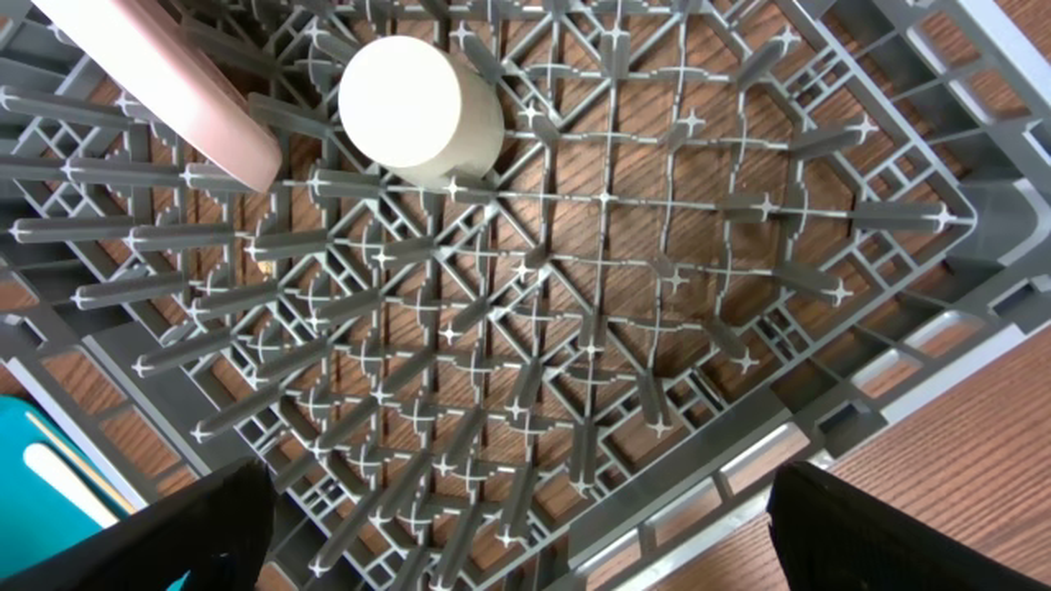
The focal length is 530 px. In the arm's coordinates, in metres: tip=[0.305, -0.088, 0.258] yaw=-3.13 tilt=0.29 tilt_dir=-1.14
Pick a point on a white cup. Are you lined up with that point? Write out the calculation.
White cup: pixel (421, 115)
Going straight down, the gripper lands at: (571, 285)
Offset right in the image ~ -0.065 m
Offset up in the image ~ 0.090 m
Image right, in the arm's axes = (cos(yaw), sin(yaw)) = (cos(-3.13), sin(-3.13)) = (-1.000, -0.012)
Image up, in the arm's axes = (-sin(yaw), cos(yaw)) = (0.012, -1.000)
Move = offset right * image right + offset up * image up = -0.065 * (-1.000, -0.012) + 0.090 * (0.012, -1.000) = (0.066, -0.089) m
Target = tip + move = (0.305, -0.088) + (0.066, -0.089) = (0.371, -0.177) m
Length of the move = sqrt(0.066**2 + (-0.089)**2) = 0.111 m
Lined up (within 0.02 m)? 0.111 >= 0.02, so no
